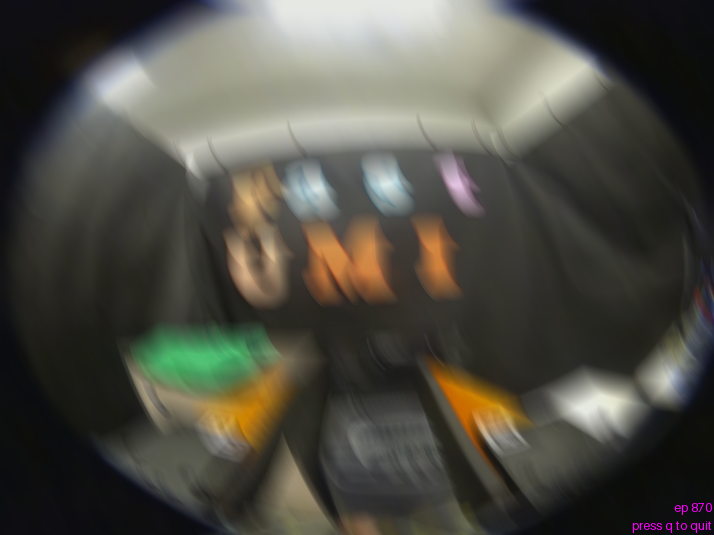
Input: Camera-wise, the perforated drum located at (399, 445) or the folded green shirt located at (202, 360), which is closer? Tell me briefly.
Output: The folded green shirt, by the look of it.
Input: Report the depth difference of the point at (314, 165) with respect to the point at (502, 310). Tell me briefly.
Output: About 8.5 in further away.
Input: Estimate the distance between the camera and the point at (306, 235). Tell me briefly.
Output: Roughly 48.5 in.
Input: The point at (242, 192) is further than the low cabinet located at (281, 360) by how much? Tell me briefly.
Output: The point at (242, 192) sits 31.8 in further back.
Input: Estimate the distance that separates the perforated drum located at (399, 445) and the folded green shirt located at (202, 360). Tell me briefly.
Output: 21.1 in
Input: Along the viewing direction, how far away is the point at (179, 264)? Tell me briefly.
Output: Approximately 43.5 in.
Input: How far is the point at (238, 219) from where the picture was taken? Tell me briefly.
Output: Around 49.8 in.
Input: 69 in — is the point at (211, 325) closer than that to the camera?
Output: Yes
